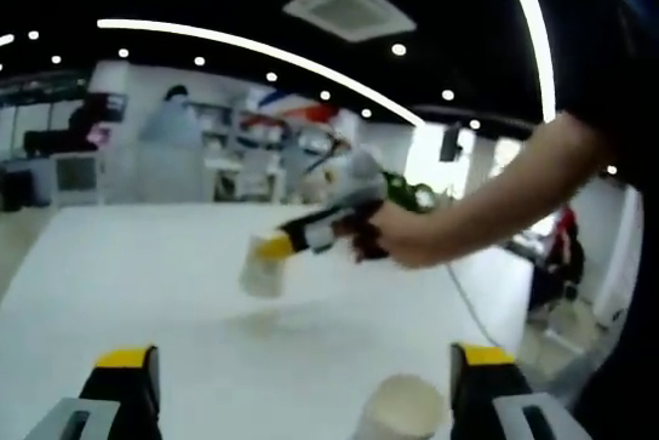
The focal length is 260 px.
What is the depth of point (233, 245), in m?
0.706
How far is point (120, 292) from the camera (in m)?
0.383
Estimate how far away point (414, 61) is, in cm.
292.7
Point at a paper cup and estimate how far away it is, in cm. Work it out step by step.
Position in the image: (262, 278)
Edge pixels: (243, 265), (283, 269)
Size in pixels = √((283 − 243)² + (269 − 265)²) = 40 px
True size ≈ 5.5 cm
Depth = focal length × true size ÷ size in pixels = 260 × 5.5 ÷ 40 = 35.8 cm
